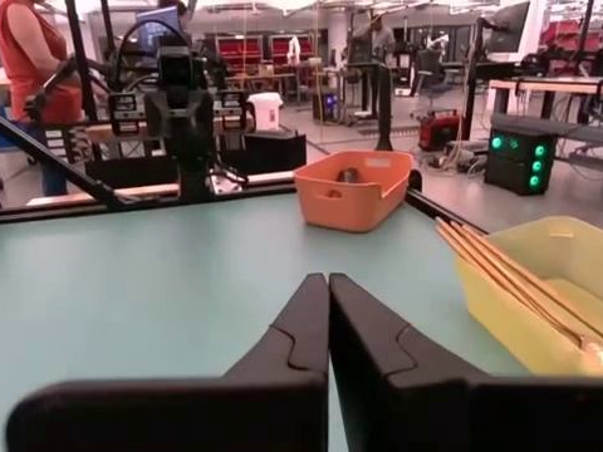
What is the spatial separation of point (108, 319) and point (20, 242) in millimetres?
307

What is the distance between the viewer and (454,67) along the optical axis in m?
4.332

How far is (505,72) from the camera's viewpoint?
143.73 inches

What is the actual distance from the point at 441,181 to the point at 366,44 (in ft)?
6.727

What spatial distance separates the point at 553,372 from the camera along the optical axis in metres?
0.300

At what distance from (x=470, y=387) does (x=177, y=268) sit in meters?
0.504

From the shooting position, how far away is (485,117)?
4.266 meters

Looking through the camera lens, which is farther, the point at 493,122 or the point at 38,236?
the point at 493,122

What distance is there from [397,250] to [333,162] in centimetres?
23.9

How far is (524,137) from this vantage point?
125.37 inches

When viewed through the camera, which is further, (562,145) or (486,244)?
(562,145)

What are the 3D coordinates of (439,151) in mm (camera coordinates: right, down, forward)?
(1451, -790, 4377)

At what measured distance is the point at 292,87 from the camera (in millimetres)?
4858

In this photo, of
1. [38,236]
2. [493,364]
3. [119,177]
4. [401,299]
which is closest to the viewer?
[493,364]

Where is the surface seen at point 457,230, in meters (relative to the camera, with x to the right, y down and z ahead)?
(0.153, 0.004, 0.407)

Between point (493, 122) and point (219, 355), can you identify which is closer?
point (219, 355)

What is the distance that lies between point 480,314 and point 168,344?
0.290 m

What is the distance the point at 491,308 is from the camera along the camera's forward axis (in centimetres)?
35.6

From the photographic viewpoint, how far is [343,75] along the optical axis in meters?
4.846

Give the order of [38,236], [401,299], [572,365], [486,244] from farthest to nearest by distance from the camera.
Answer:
[38,236] → [401,299] → [486,244] → [572,365]

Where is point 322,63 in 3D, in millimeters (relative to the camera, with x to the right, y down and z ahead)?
(239, -1903, 4801)

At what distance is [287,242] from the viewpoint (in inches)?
22.64

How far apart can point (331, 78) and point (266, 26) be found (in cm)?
94.0
